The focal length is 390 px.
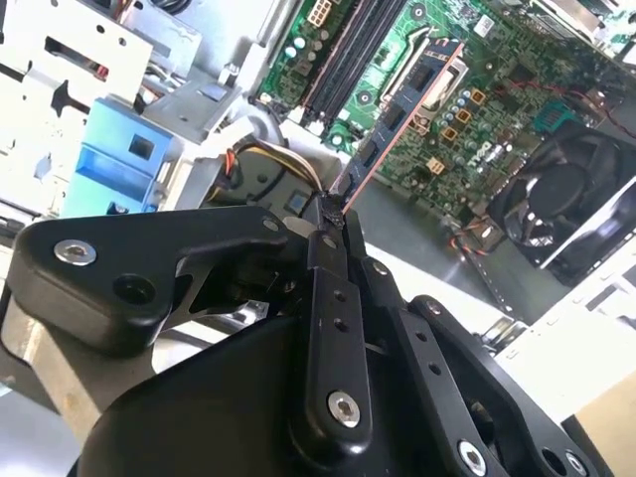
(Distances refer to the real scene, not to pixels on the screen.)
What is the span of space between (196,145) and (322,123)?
0.500 ft

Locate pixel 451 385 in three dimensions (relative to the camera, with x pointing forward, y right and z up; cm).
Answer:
(7.8, 2.7, -3.0)

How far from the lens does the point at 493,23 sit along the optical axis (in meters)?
0.312

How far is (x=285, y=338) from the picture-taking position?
3.21 inches

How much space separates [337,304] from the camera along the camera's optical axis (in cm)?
8.9

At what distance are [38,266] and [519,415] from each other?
0.097 m

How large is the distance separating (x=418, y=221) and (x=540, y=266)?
0.114m

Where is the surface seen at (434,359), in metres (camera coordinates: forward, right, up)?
(0.084, 0.025, -0.026)

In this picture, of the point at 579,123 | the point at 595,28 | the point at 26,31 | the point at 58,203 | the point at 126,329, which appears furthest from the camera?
the point at 579,123

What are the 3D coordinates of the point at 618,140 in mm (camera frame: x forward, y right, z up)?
(252, 195, 63)

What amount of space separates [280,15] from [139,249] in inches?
11.84

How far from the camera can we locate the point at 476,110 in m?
0.347

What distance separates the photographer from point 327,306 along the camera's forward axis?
3.39 inches

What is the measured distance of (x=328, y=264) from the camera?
0.360ft

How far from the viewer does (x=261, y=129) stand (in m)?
0.363

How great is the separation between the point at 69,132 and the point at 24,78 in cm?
3.0

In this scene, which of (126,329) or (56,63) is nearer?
(126,329)

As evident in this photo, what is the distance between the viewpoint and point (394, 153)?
365mm

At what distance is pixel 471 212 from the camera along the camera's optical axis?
1.240 feet

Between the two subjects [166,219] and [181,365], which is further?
[166,219]

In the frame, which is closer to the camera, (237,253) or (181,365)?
(181,365)

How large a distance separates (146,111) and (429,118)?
0.778ft

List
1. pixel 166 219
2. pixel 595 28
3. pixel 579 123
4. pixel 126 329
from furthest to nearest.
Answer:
pixel 579 123
pixel 595 28
pixel 166 219
pixel 126 329
